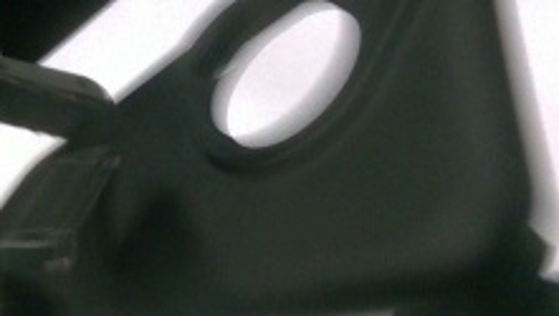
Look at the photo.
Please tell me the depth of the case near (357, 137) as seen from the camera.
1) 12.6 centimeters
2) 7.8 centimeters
2)
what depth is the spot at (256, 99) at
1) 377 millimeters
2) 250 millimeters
1)
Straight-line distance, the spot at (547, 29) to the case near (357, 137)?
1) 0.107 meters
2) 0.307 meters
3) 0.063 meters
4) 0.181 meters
2)
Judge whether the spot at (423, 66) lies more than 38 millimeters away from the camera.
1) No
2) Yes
2)
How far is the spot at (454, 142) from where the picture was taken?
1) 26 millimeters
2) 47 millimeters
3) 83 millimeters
3)
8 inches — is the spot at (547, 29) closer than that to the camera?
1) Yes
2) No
2)
